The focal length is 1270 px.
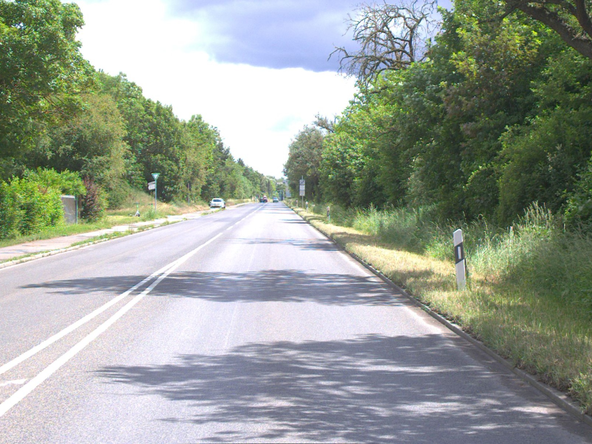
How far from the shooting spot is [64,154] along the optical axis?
69730 millimetres

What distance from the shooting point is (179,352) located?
12.9m

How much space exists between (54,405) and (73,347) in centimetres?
368

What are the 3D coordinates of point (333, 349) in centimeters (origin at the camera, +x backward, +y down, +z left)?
(-1310, 131, -38)

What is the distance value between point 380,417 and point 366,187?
64.6 m

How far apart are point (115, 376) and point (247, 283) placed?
11.9 m

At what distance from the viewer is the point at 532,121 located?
3428cm

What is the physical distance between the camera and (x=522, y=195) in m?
29.9

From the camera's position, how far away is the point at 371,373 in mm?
11422

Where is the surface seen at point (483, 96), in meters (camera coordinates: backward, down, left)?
(-35.74, -3.50, -5.28)

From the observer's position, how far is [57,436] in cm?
814

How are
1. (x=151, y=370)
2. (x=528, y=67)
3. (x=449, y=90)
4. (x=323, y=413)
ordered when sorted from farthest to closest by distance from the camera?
(x=449, y=90), (x=528, y=67), (x=151, y=370), (x=323, y=413)

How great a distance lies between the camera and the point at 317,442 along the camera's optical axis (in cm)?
814

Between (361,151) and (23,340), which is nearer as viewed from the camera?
(23,340)

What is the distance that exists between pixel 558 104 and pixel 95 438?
86.7 feet

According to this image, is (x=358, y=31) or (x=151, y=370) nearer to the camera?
(x=151, y=370)

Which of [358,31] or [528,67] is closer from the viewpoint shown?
[528,67]

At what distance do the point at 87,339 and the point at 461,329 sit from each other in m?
4.29

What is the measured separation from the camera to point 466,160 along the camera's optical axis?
132 ft

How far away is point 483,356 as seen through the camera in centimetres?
1251

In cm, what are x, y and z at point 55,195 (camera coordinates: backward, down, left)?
(-5453, -115, 1038)

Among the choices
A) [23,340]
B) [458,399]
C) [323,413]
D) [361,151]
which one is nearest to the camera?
[323,413]

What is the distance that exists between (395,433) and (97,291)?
1337cm
